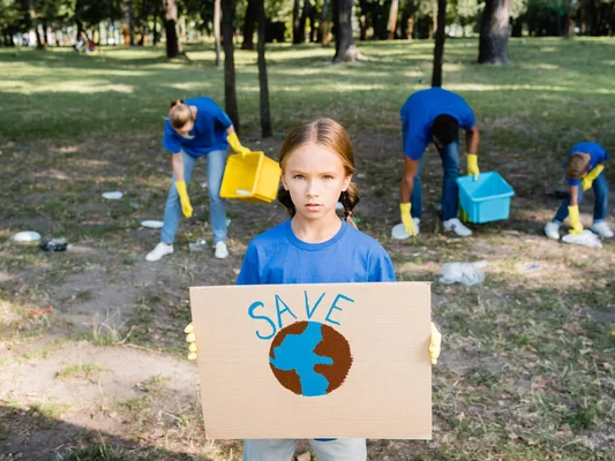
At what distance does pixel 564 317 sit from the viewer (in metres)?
4.37

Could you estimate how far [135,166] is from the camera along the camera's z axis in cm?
884

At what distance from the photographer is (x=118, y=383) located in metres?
3.63

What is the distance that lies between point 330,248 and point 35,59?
91.3ft

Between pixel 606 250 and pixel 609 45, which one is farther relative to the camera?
pixel 609 45

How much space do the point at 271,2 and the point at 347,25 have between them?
56.3 ft

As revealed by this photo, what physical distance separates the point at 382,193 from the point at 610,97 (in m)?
8.56

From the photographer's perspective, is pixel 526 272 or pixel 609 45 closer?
pixel 526 272

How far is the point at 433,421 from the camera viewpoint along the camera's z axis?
3.29 meters

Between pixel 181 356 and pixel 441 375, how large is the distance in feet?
4.94

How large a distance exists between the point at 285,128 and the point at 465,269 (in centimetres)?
649

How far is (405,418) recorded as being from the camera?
2.00m

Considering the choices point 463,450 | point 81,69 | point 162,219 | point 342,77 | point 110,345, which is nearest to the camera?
point 463,450

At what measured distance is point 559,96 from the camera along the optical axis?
13.9 metres

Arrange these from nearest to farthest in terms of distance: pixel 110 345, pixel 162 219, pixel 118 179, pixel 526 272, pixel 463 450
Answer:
pixel 463 450 → pixel 110 345 → pixel 526 272 → pixel 162 219 → pixel 118 179

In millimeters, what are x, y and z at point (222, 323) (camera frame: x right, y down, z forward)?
(-245, 266, 1929)

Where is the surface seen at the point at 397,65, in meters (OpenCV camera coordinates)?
(2.83, -5.21, 21.06)

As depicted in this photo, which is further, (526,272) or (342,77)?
(342,77)

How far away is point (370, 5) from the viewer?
4122 cm

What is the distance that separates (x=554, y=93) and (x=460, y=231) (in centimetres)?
960

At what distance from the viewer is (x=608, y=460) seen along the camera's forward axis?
2974 mm

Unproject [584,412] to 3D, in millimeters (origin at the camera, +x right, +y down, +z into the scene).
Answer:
(1362, 894, 3277)

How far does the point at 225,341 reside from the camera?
6.41 ft
